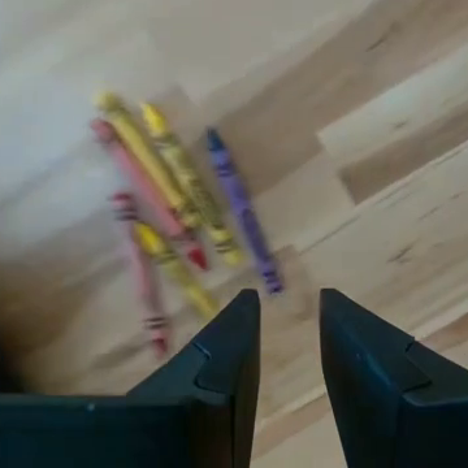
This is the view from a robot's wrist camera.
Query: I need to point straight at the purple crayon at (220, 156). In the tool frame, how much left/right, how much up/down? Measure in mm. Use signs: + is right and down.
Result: -28, -20
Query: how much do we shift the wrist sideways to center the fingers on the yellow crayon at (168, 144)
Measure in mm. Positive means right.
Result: -54
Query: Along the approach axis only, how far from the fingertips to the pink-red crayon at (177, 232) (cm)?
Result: 11.1
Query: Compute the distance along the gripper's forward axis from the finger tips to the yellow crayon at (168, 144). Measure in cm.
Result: 12.0
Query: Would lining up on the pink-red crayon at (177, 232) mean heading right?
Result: no
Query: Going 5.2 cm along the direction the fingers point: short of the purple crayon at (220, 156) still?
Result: yes
